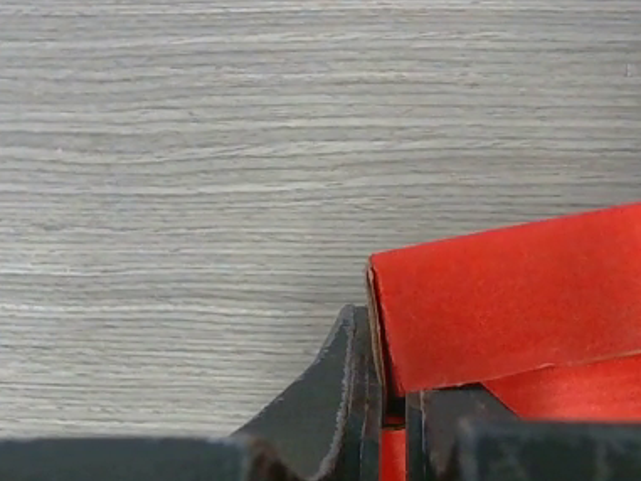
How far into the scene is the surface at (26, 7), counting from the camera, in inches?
Roughly 9.2 inches.
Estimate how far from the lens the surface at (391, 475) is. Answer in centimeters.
16.7 centimeters.
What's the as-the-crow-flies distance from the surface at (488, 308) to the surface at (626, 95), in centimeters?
It's about 11.6 centimeters.
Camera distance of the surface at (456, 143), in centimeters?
The surface at (456, 143) sits about 19.4 centimeters away.
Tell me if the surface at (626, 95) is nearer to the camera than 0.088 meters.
No.
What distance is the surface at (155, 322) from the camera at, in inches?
7.8 inches from the camera.
